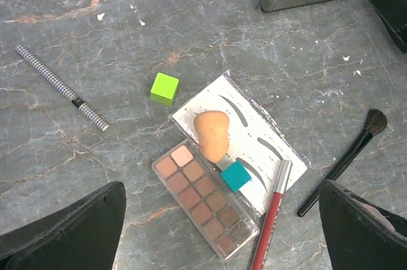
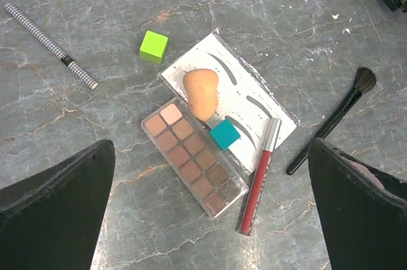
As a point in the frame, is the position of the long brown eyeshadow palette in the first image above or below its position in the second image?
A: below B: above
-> A
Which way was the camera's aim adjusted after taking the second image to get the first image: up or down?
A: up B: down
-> A
